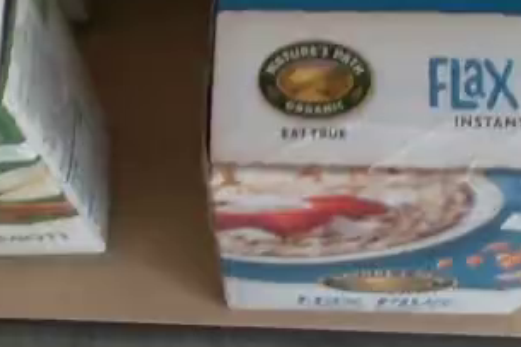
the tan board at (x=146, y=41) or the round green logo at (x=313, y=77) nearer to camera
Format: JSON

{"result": "round green logo"}

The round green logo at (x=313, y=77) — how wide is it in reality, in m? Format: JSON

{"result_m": 0.021}

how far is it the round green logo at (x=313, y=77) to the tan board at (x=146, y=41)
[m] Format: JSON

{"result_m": 0.230}

